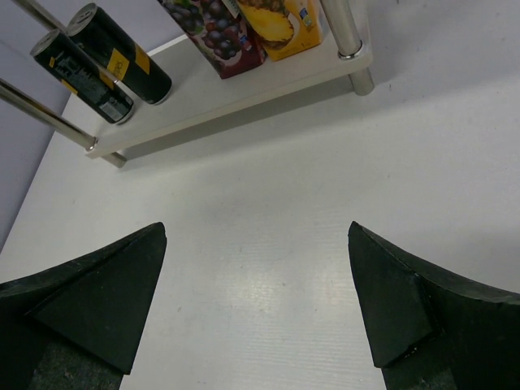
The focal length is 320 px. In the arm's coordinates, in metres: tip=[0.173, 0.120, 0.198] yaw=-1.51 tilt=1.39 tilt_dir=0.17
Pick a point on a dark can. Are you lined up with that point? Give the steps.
Dark can: at (94, 32)
Where the gripper would land if it went straight down: (361, 298)
Error right in the image ~ -0.244 m
Error up in the image ~ 0.308 m
Image right, in the arm's axes = (cos(yaw), sin(yaw)) = (cos(-1.51), sin(-1.51)) = (0.061, -0.998)
Image up, in the arm's axes = (-sin(yaw), cos(yaw)) = (0.998, 0.061)
Move = error right * image right + error up * image up = -0.244 * (0.061, -0.998) + 0.308 * (0.998, 0.061) = (0.292, 0.262) m
Target = tip + move = (0.173, 0.120) + (0.292, 0.262) = (0.465, 0.382) m
Length of the move = sqrt(0.292**2 + 0.262**2) = 0.392 m
Lined up (within 0.02 m)? 0.392 >= 0.02, so no
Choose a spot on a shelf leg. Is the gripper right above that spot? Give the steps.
Shelf leg: at (338, 12)
Where the gripper would land if it went straight down: (361, 298)
Error right in the image ~ 0.039 m, after correcting for the viewing angle (in raw pixels, the point is left of the landing spot)
Error up in the image ~ 0.249 m
Image right, in the arm's axes = (cos(yaw), sin(yaw)) = (cos(-1.51), sin(-1.51)) = (0.061, -0.998)
Image up, in the arm's axes = (-sin(yaw), cos(yaw)) = (0.998, 0.061)
Move = error right * image right + error up * image up = 0.039 * (0.061, -0.998) + 0.249 * (0.998, 0.061) = (0.251, -0.024) m
Target = tip + move = (0.173, 0.120) + (0.251, -0.024) = (0.424, 0.096) m
Length of the move = sqrt(0.251**2 + (-0.024)**2) = 0.252 m
Lined up (within 0.02 m)? 0.252 >= 0.02, so no
